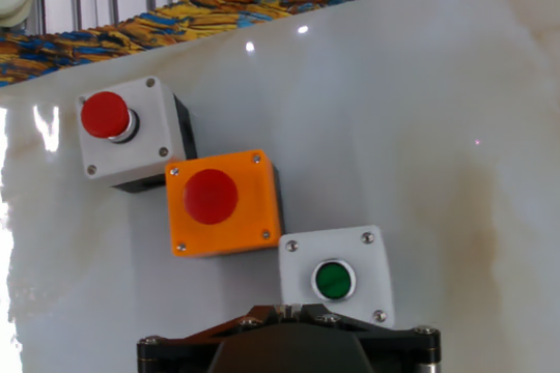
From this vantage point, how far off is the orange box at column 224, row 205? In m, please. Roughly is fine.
I'd estimate 0.33 metres.
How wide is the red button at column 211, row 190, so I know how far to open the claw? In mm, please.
Something like 39 millimetres.
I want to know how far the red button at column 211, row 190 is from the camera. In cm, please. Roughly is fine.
Around 33 centimetres.
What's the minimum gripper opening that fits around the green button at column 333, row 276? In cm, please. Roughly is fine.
About 2 centimetres, judging by the image.
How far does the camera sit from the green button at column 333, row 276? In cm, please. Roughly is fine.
It's about 31 centimetres away.
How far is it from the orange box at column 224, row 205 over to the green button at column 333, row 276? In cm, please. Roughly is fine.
About 9 centimetres apart.
